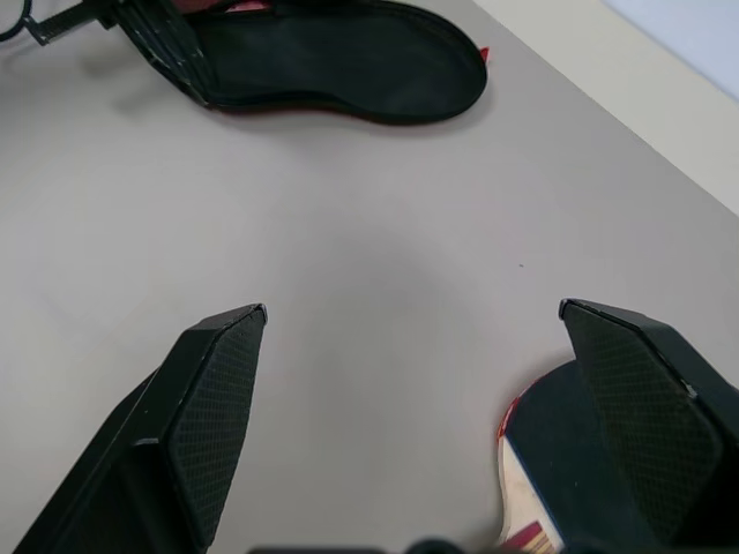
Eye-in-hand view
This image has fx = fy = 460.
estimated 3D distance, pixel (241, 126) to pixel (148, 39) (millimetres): 81
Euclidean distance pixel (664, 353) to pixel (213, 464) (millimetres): 74
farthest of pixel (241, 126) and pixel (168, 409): pixel (241, 126)
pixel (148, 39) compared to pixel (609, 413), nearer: pixel (609, 413)
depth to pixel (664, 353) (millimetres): 72
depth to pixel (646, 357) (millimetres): 74
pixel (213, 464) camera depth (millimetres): 72
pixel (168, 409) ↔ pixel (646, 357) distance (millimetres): 75
